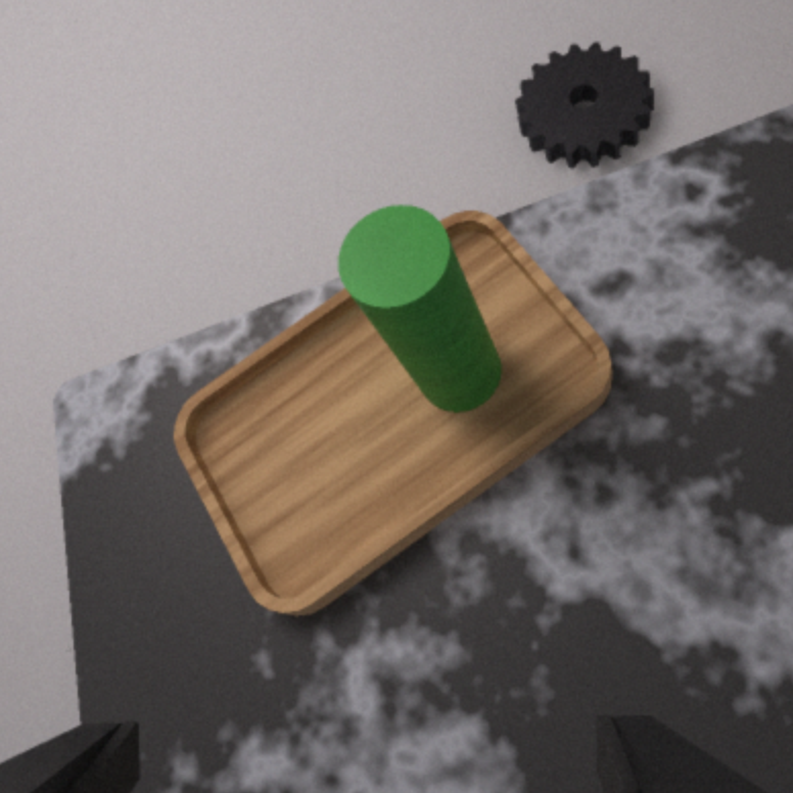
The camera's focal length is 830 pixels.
**Question:** What two moves in the plane at right angles to the fingers would put the TCP in line with the gear?
**Answer:** 62 mm to the right, 116 mm up

**Question:** What two moves in the plane at right angles to the fingers would put the TCP in line with the cylinder?
**Answer:** 2 mm to the right, 49 mm up

**Question:** What two moves in the plane at right angles to the fingers would put the TCP in line with the tray near (364, 444)?
**Answer:** 20 mm to the left, 2 mm up

